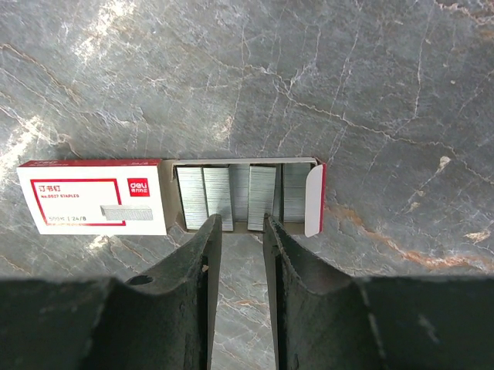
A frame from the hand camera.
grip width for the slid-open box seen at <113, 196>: 3.6 cm.
